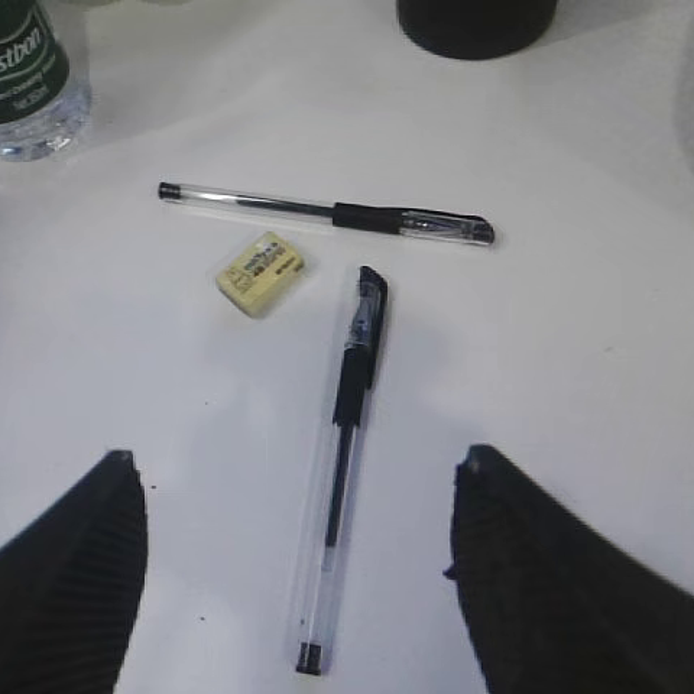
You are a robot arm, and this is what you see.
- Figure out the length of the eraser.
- about 35 mm
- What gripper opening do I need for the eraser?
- about 24 mm
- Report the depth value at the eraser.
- about 292 mm
